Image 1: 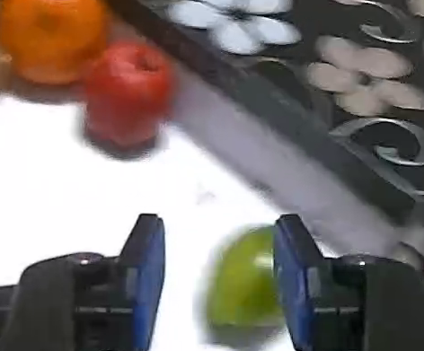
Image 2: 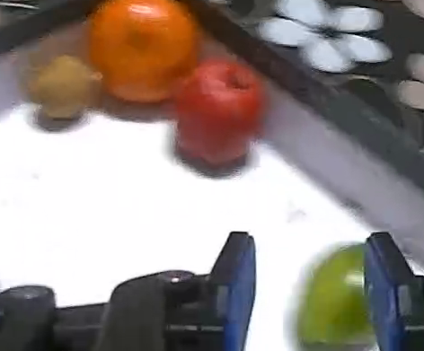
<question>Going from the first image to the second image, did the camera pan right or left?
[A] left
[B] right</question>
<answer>A</answer>
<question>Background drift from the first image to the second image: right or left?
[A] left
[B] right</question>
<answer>B</answer>
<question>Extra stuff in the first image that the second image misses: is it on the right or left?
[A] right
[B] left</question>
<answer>A</answer>
